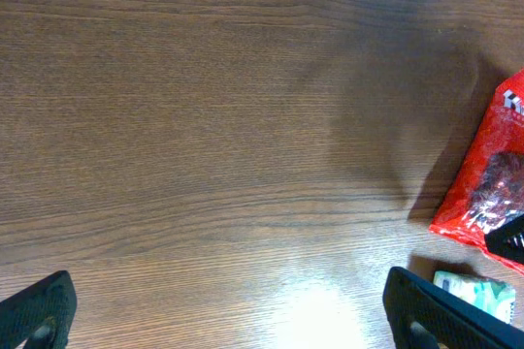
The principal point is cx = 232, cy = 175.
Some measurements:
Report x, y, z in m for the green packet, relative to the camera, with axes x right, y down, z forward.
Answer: [0.232, 0.108, 0.281]
